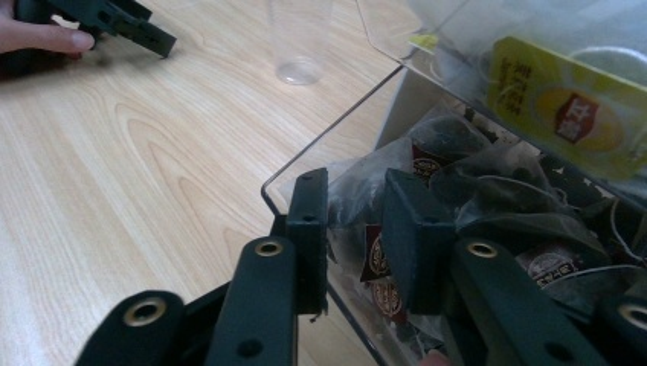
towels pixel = not found
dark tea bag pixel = x=449, y=144
